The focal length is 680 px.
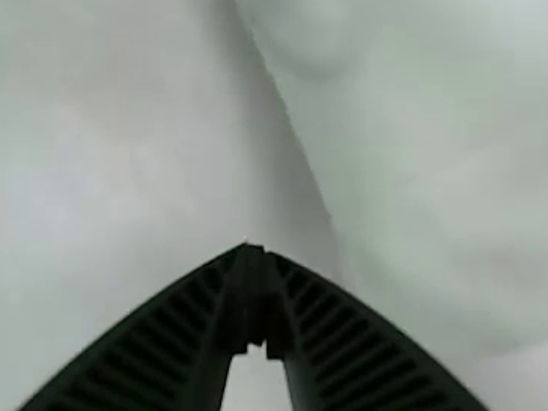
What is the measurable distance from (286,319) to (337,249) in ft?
0.238

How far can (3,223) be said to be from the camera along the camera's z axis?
0.180m

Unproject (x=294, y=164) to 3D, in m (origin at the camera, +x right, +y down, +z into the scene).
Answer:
(0.005, -0.010, 0.171)

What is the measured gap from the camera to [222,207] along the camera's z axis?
0.177 metres

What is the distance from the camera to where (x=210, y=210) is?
0.178 m

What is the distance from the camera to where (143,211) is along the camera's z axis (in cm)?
17.8

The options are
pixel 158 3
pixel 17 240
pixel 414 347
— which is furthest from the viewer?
pixel 17 240

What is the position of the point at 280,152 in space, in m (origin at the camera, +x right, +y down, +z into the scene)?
(0.002, -0.013, 0.170)

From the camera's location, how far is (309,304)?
0.118 m

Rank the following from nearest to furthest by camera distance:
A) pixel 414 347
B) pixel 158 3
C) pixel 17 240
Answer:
pixel 414 347 → pixel 158 3 → pixel 17 240

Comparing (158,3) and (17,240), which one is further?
(17,240)

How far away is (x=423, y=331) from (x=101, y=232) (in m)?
0.093

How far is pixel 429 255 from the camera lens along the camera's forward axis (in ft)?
0.599

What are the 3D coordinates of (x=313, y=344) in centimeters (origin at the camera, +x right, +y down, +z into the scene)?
(0.6, 2.1, 10.6)

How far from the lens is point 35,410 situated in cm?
9.1

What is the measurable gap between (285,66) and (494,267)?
8.0 cm

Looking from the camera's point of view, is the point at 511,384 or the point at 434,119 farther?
the point at 511,384

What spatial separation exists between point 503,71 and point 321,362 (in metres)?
0.093

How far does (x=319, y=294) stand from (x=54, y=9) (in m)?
0.090

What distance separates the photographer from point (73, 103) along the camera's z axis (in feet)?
0.541

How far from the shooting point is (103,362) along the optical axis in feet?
0.329

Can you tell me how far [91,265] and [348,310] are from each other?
0.096m

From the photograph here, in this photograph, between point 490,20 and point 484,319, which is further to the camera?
point 484,319
